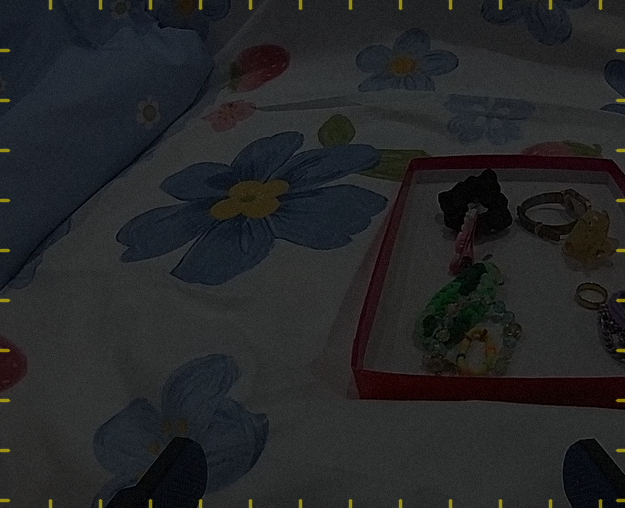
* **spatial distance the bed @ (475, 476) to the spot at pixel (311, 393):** 9.2 centimeters
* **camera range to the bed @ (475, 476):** 13.8 centimeters
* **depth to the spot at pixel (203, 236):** 40.3 centimeters
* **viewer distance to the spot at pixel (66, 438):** 23.0 centimeters
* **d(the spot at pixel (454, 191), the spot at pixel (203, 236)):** 23.5 centimeters
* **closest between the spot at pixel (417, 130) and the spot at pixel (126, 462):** the spot at pixel (126, 462)
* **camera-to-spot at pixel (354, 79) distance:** 59.3 centimeters
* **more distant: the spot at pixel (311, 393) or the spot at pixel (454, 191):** the spot at pixel (454, 191)
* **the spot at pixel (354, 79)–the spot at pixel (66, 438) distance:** 56.0 centimeters
